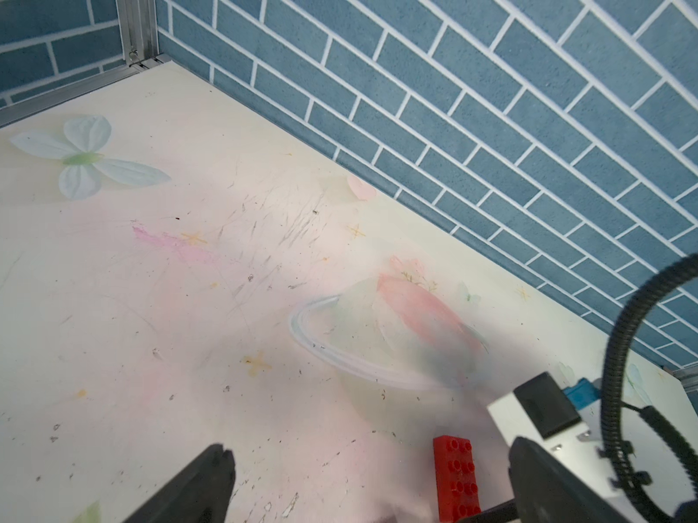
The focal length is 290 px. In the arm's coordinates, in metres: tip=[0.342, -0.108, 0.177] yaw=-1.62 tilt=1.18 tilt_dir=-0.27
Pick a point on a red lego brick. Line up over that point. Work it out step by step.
Red lego brick: pixel (454, 449)
Going straight down, the gripper lands at: (260, 488)
Offset right in the image ≈ 0.164 m
Offset up in the image ≈ 0.031 m
Image right, in the arm's axes = (cos(yaw), sin(yaw)) = (cos(-1.62), sin(-1.62)) = (-0.049, -0.999)
Image up, in the arm's axes = (-sin(yaw), cos(yaw)) = (0.999, -0.049)
Move = offset right · image right + offset up · image up = 0.164 · (-0.049, -0.999) + 0.031 · (0.999, -0.049) = (0.023, -0.165) m
Target = tip + move = (0.342, -0.108) + (0.023, -0.165) = (0.365, -0.273) m
Distance to move = √(0.023² + (-0.165)²) = 0.167 m
Lined up before moving (within 0.02 m)? 0.167 ≥ 0.02, so no
